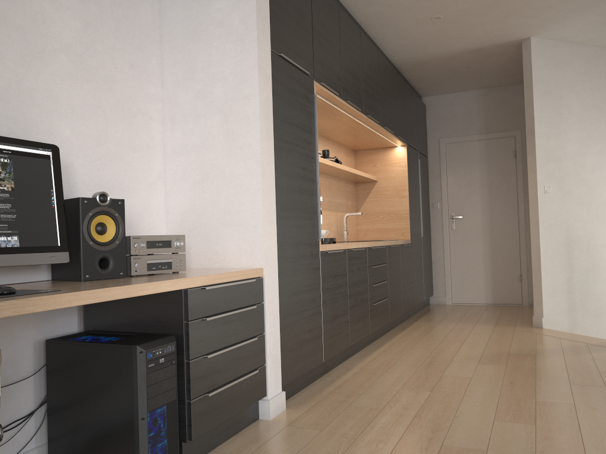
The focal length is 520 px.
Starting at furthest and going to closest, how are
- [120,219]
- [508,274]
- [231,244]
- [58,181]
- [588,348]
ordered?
[508,274] → [588,348] → [231,244] → [120,219] → [58,181]

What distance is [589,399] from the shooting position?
2.73 meters

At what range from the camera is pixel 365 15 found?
168 inches

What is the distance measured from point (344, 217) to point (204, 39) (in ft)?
9.27

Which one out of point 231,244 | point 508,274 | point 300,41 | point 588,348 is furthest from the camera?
point 508,274

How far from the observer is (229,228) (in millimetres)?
2701

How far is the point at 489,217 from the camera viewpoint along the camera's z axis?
6517 mm

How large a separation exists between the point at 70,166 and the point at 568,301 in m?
4.49

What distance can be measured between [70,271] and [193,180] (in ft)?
2.96

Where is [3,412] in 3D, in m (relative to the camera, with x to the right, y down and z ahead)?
(-1.12, 0.70, 1.96)

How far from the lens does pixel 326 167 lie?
4611 millimetres

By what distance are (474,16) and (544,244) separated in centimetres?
213

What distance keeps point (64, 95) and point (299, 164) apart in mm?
1299

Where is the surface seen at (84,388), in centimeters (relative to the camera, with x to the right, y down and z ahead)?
(-81, 60, 195)

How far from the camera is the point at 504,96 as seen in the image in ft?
21.2

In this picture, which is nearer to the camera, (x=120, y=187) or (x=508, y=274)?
(x=120, y=187)

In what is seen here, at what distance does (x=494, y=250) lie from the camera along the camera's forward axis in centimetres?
649

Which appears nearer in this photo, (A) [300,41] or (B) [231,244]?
(B) [231,244]

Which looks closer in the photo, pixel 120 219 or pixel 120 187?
pixel 120 219

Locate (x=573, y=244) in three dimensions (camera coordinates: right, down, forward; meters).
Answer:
(2.56, 0.17, 4.97)

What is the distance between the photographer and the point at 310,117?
3.26 meters

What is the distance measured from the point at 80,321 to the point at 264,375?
35.0 inches

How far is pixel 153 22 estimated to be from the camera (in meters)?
2.84
